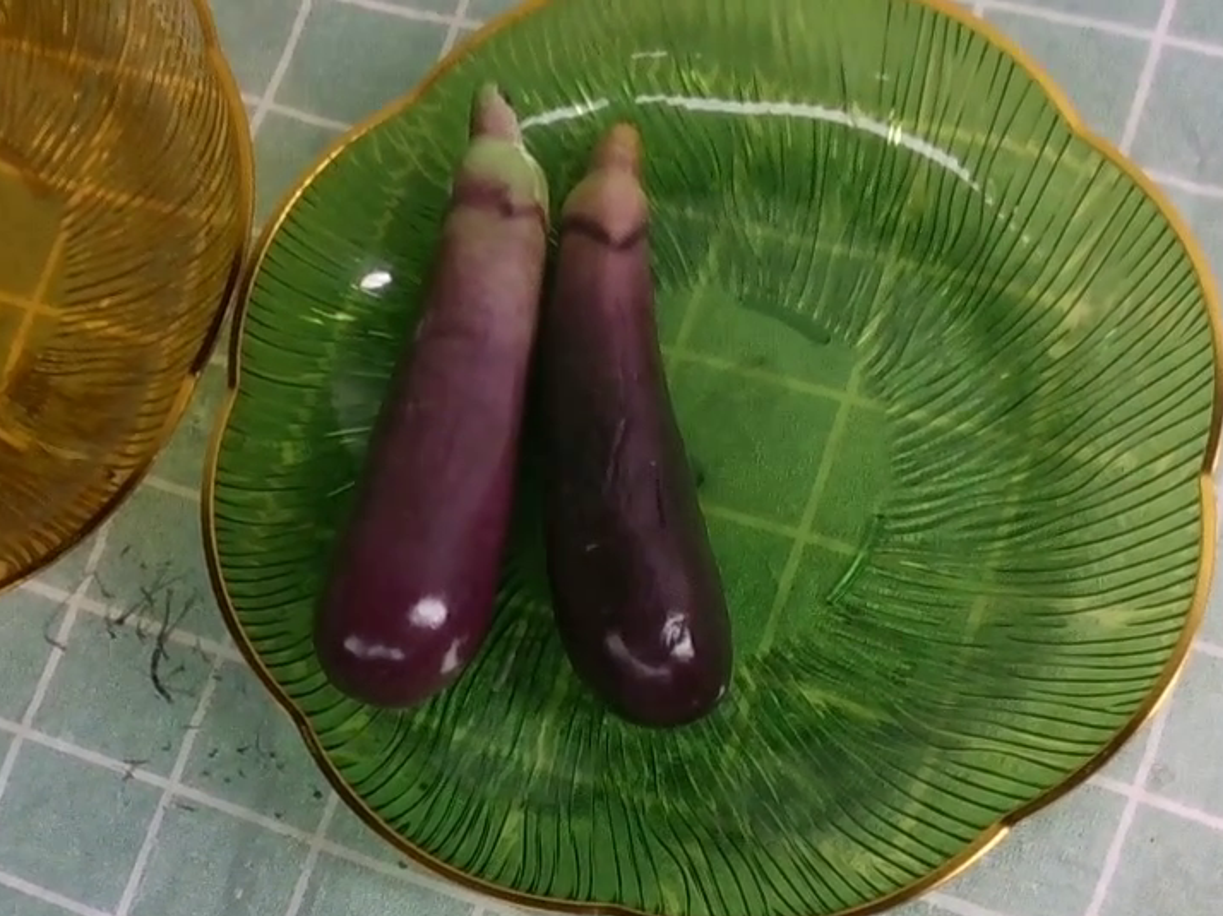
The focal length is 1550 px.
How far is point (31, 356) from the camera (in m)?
0.465
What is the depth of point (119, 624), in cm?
44.4
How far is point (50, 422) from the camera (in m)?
0.459
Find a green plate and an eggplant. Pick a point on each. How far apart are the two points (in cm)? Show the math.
Green plate: pixel (942, 310), depth ≈ 41.3 cm
Eggplant: pixel (410, 593), depth ≈ 38.2 cm
Difference in the image plane ≈ 15.9 cm
Depth difference = 41.3 - 38.2 = 3.1 cm
Distance = sqrt(difference in the image plane^2 + depth difference^2) = sqrt(15.9^2 + 3.1^2) = 16.2 cm
